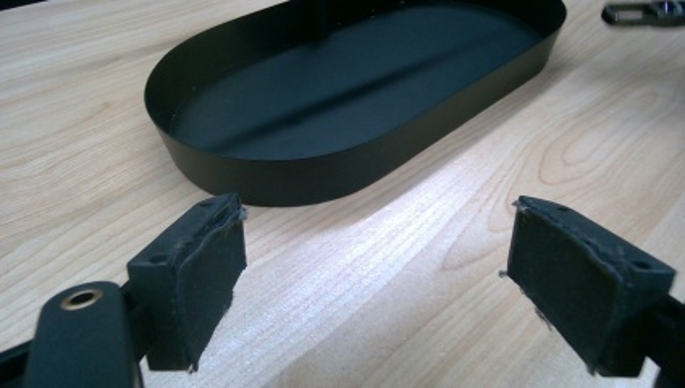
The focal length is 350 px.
the black tray near (340, 162) z-depth (cm)	15.4
the spot at (252, 102) z-depth (cm)	22.1
the spot at (31, 157) z-depth (cm)	19.5
the spot at (409, 312) z-depth (cm)	13.3
